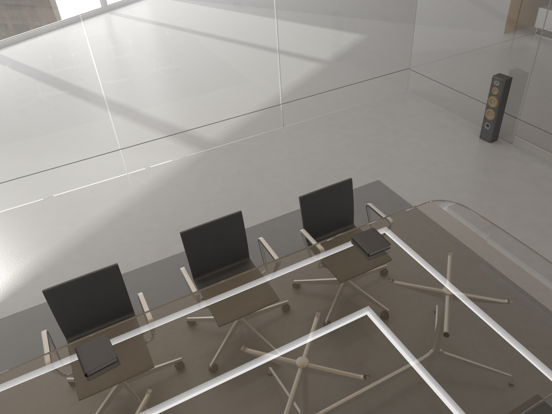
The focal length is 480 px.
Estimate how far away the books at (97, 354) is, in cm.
235.4
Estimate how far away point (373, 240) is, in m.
2.866
